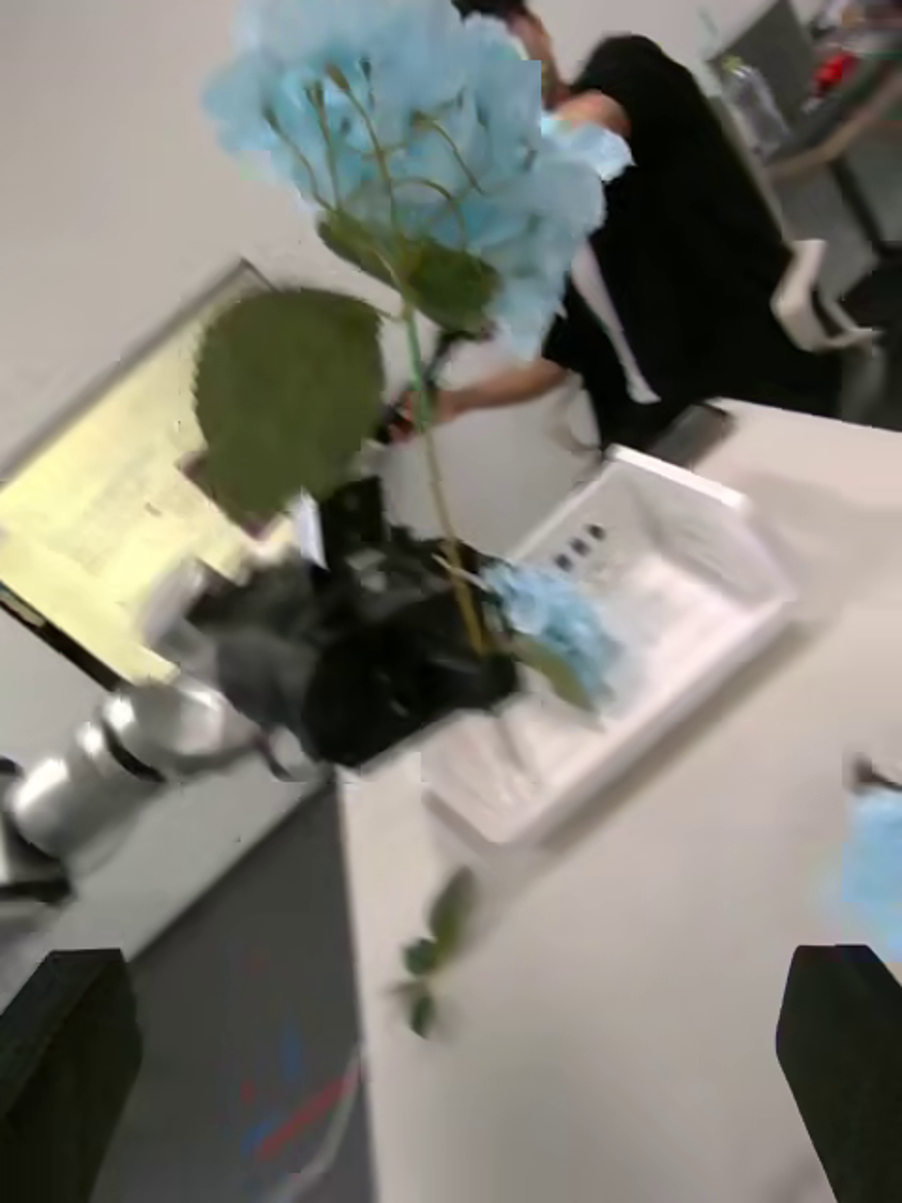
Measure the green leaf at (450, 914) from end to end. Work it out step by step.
True size: about 8.3 cm
Opposite edges: (438, 954), (465, 868)
Apparent size = sqrt((465 - 438)^2 + (954 - 868)^2) = 90 px
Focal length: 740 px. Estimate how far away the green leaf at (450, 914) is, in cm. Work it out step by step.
Distance = focal length * true size / apparent size = 740 * 8.3 / 90 = 68.2 cm
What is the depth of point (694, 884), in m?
0.52
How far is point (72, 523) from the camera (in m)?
1.72
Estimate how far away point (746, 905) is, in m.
0.48
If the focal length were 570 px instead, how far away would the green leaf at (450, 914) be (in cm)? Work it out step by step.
Distance = focal length * true size / apparent size = 570 * 8.3 / 90 = 52.6 cm
